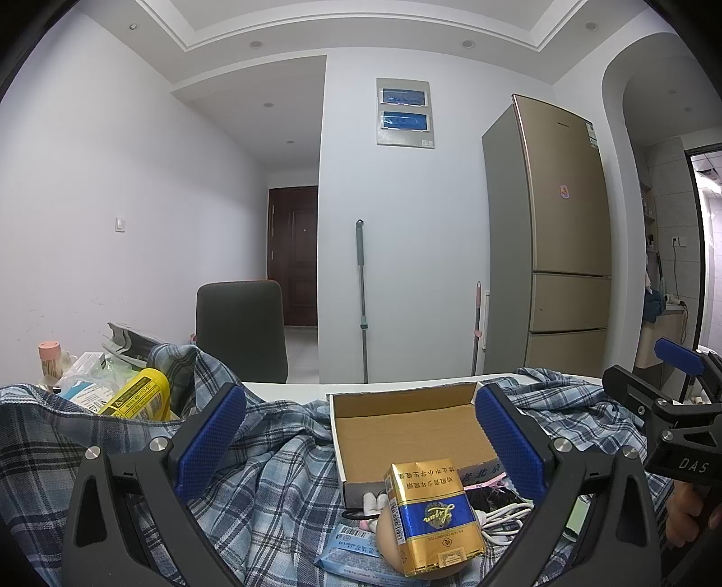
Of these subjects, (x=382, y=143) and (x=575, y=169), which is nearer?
(x=575, y=169)

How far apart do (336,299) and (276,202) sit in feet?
10.31

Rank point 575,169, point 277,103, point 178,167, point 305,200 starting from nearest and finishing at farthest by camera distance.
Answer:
point 575,169 < point 178,167 < point 277,103 < point 305,200

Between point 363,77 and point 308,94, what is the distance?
0.83m

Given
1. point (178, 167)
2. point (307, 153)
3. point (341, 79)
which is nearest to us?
point (341, 79)

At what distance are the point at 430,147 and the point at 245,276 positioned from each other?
2.78 m

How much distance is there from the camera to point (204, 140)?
1986mm

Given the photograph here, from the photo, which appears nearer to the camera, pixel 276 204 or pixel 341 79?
pixel 341 79

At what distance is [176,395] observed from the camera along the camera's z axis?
277 millimetres

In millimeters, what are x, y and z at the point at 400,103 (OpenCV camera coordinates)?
(236, -1184, 1306)

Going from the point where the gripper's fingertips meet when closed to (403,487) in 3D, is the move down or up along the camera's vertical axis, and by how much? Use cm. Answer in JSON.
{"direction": "down", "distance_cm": 8.8}

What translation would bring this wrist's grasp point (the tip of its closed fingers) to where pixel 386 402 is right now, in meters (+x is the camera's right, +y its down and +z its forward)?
(0.040, 0.108, 0.261)

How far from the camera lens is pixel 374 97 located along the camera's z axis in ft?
4.29

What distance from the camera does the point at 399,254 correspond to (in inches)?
56.70

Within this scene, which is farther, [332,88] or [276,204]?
[276,204]

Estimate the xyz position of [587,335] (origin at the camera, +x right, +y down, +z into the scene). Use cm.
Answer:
(104.9, 14.3, 95.9)

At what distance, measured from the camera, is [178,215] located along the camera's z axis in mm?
1829

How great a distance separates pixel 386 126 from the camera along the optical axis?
1337 millimetres

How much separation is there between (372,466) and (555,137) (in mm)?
1387

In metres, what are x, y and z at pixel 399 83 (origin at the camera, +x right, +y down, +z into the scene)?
(0.237, -1.346, 1.284)

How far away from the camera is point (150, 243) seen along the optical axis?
153.2cm

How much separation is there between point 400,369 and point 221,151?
2736 millimetres

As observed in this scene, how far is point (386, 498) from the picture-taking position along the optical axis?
0.20 m

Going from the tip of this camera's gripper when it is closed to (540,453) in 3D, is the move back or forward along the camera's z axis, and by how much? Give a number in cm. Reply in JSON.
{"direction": "back", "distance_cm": 6.9}

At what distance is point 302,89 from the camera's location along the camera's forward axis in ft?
5.71

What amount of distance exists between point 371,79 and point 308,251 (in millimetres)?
2899

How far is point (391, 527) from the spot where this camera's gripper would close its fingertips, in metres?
0.12
